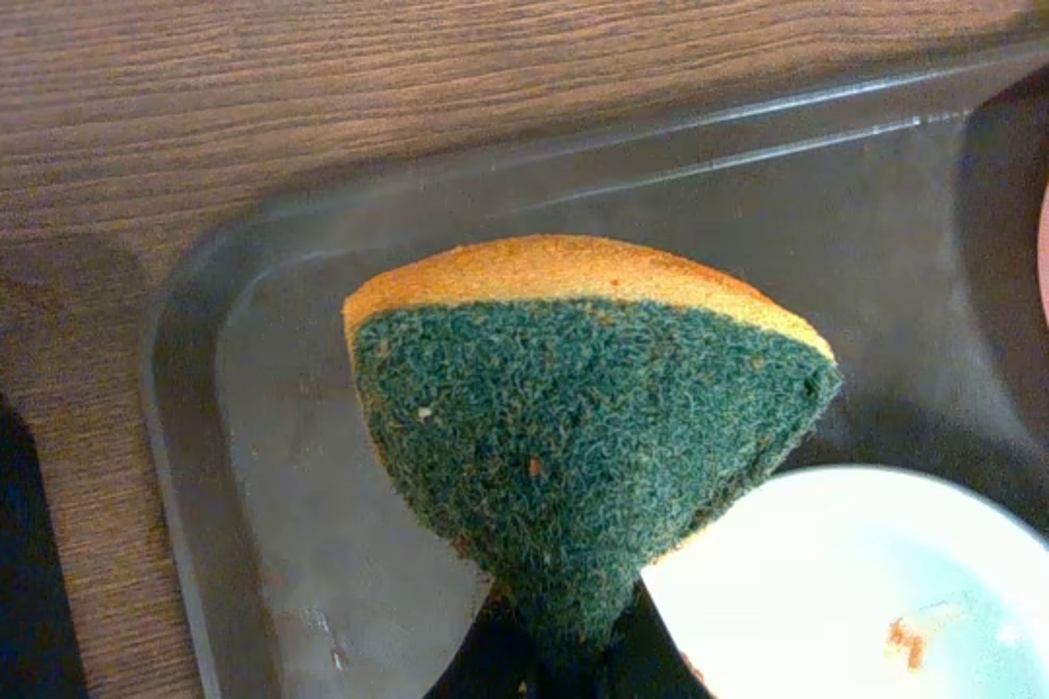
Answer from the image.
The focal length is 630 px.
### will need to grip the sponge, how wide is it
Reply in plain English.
Roughly 0.047 metres.

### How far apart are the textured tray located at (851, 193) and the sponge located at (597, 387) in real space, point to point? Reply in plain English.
0.186 metres or so.

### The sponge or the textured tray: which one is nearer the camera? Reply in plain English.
the sponge

